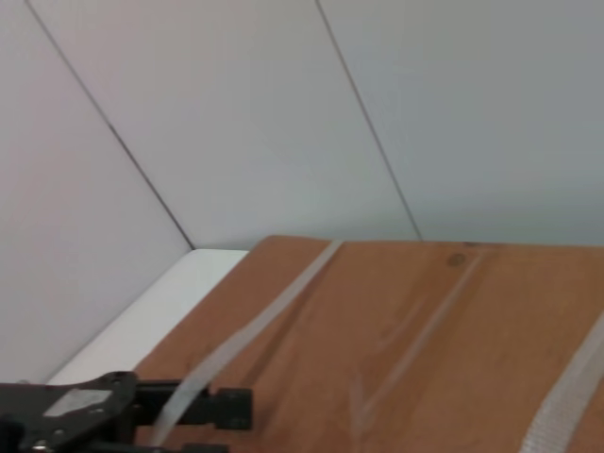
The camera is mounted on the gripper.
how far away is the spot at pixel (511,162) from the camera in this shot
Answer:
54.2cm
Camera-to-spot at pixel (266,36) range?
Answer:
61.5cm
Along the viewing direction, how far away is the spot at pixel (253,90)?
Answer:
67.3cm
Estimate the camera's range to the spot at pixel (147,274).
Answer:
94.2cm
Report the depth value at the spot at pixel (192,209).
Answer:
90.8cm
